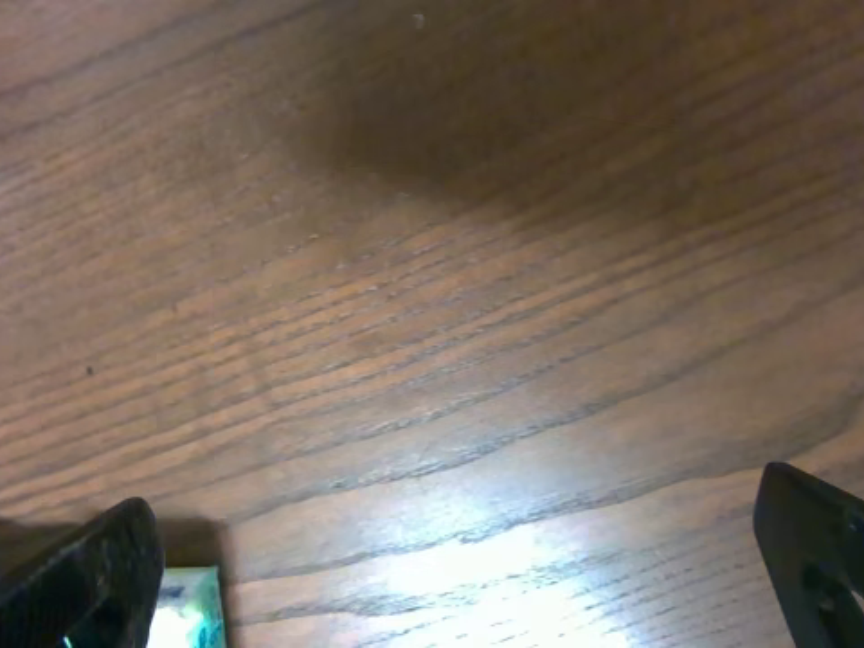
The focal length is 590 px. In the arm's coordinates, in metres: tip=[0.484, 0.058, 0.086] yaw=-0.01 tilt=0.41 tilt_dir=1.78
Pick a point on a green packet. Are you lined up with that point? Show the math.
Green packet: at (186, 620)
Going straight down, the gripper lands at: (467, 421)
Gap right in the image ≈ -0.085 m
Gap up in the image ≈ -0.060 m
Image right, in the arm's axes = (cos(yaw), sin(yaw)) = (cos(-0.01), sin(-0.01)) = (1.000, -0.010)
Image up, in the arm's axes = (-sin(yaw), cos(yaw)) = (0.010, 1.000)
Move = gap right × image right + gap up × image up = -0.085 × (1.000, -0.010) + (-0.060) × (0.010, 1.000) = (-0.086, -0.059) m
Target = tip + move = (0.484, 0.058) + (-0.086, -0.059) = (0.398, -0.001) m
Length of the move = √((-0.086)² + (-0.059)²) = 0.104 m
Lined up (within 0.02 m)? 0.104 ≥ 0.02, so no
